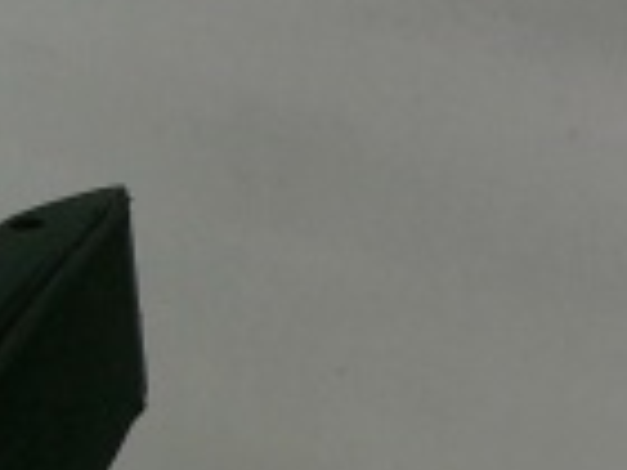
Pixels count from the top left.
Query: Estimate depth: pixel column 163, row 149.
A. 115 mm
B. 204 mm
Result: B. 204 mm
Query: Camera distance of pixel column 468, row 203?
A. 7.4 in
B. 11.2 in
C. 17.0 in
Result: A. 7.4 in
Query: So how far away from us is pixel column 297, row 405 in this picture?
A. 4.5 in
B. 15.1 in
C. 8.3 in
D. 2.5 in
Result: C. 8.3 in
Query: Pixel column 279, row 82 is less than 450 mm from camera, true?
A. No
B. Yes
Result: B. Yes
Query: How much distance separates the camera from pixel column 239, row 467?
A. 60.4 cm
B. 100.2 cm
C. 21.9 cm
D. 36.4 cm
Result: C. 21.9 cm
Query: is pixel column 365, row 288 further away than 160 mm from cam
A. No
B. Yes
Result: B. Yes
